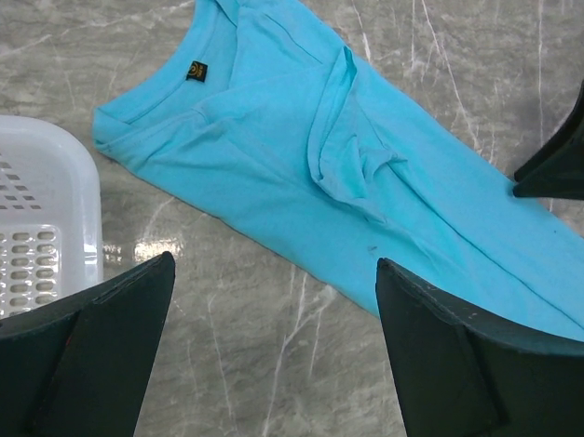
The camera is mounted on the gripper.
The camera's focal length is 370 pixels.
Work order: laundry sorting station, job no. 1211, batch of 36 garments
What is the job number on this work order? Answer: The job number is 1211.
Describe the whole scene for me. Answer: A bright blue garment lies loosely spread on a grey, marble-patterned surface with pale veins. Part of a white plastic basket with holes shows at the left. Black gripper parts reach in from the bottom and the right edge.
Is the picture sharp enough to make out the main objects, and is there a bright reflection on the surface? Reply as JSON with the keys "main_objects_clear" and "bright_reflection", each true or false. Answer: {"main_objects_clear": true, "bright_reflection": true}
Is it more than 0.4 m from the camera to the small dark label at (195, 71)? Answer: No.
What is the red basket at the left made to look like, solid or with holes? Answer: It's white, not red, and has holes.
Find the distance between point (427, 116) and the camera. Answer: ~0.405 m.
